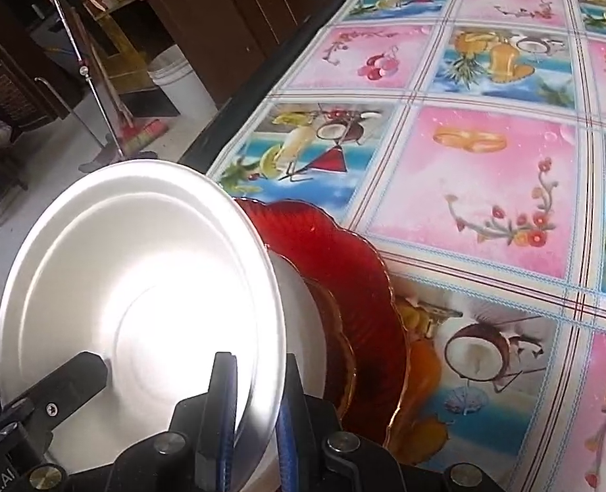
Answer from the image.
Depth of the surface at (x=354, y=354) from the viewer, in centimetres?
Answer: 17.4
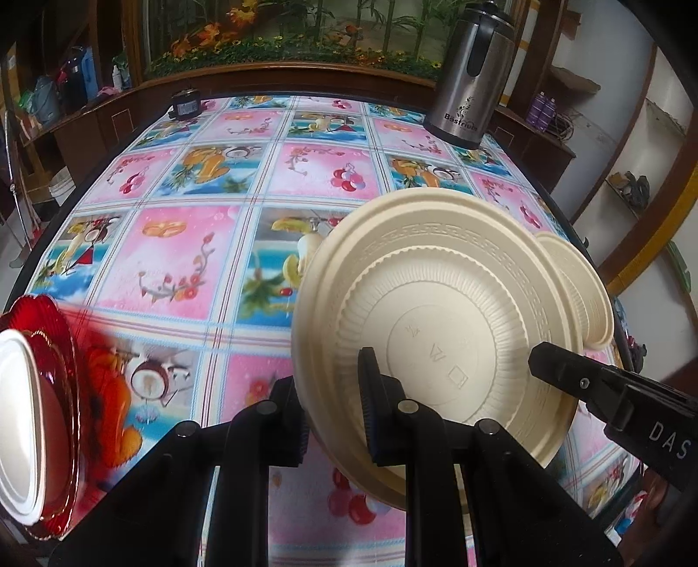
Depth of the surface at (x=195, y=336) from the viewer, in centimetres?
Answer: 17.4
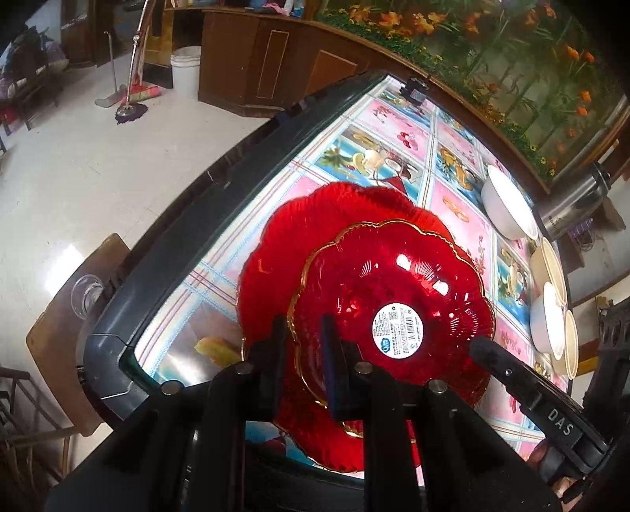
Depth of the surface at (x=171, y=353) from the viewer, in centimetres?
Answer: 13.0
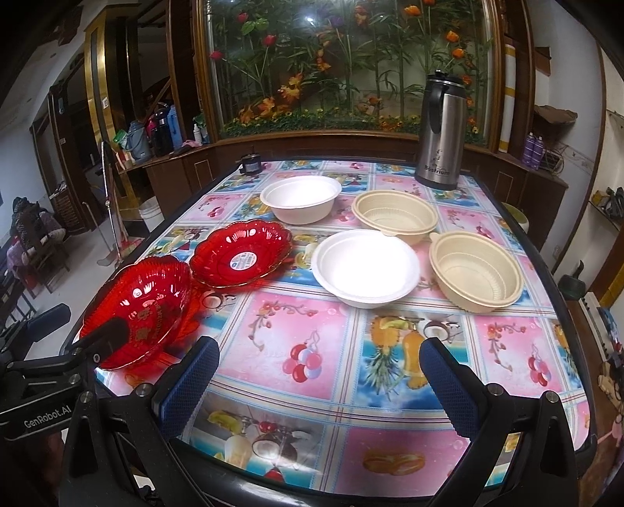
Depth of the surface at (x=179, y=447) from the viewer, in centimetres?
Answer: 15.7
